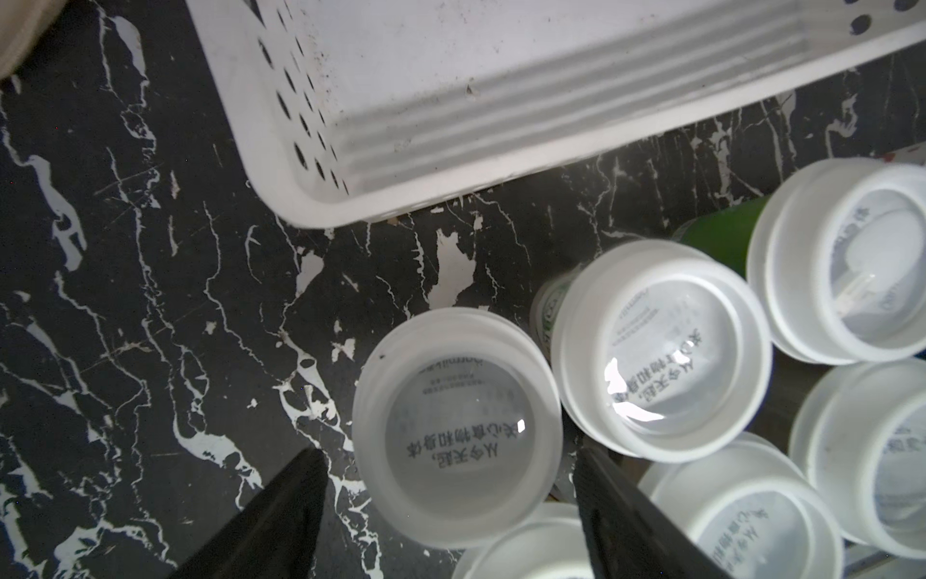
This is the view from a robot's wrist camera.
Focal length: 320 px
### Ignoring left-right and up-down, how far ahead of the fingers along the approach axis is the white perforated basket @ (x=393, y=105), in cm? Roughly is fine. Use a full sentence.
To be level with the white perforated basket @ (x=393, y=105), the gripper must still advance 11 centimeters.

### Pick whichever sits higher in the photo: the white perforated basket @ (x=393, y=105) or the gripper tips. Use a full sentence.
In the photo, the white perforated basket @ (x=393, y=105) appears higher than the gripper tips.

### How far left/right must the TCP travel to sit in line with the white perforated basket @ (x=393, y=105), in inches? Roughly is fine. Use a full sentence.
The arm's lateral step to align the jaws with the white perforated basket @ (x=393, y=105) is 1 inch left.

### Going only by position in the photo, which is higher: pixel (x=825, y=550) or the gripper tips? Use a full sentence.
The gripper tips are higher in the photo.

